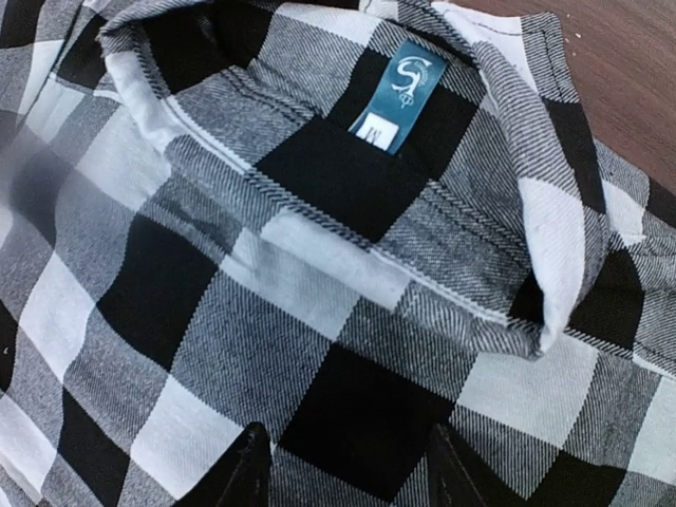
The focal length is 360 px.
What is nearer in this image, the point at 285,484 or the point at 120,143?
the point at 285,484

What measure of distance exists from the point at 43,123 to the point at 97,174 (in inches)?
2.36

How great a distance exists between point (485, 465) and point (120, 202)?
0.445ft

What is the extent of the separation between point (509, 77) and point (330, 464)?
117 millimetres

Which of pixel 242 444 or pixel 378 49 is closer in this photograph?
pixel 242 444

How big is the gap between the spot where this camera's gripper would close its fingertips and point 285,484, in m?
0.026

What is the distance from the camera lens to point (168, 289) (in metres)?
0.102

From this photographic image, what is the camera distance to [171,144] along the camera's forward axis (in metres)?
0.094

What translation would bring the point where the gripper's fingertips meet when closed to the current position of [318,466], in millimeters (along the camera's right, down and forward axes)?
(-9, 10, 2)

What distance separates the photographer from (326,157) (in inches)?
3.96

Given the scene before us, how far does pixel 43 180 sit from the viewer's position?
117mm

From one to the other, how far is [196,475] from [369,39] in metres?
0.153

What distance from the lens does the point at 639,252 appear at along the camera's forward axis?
89 mm

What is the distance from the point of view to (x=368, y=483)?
9.2cm

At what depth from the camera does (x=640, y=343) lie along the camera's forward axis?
0.289ft

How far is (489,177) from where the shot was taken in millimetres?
100

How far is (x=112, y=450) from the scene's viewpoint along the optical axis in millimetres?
97

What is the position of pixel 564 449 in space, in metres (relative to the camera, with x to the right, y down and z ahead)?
(0.070, 0.062, 0.086)

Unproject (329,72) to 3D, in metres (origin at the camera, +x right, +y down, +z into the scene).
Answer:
(-0.005, -0.059, 0.108)

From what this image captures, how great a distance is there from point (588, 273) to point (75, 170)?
0.180 meters

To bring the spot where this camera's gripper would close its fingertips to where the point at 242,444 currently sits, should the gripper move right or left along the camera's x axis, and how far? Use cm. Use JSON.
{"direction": "left", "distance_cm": 2.7}

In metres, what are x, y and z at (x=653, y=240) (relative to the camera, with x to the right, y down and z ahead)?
(0.104, -0.004, 0.088)

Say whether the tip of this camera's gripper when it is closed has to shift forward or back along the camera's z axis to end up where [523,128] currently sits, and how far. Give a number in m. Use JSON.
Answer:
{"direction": "back", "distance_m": 0.018}

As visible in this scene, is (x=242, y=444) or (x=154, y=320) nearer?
(x=242, y=444)

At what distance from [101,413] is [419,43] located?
16.6 centimetres
